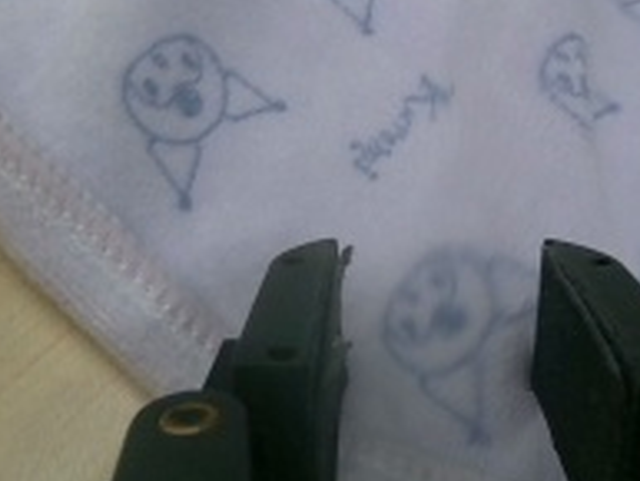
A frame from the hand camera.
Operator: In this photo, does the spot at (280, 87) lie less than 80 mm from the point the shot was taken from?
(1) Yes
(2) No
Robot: (2)
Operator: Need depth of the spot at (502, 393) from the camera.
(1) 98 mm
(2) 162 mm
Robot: (1)
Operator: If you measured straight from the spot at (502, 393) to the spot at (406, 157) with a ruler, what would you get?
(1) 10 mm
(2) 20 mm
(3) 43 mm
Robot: (3)
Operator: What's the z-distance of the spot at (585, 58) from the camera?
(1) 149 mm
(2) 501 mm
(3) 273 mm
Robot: (1)
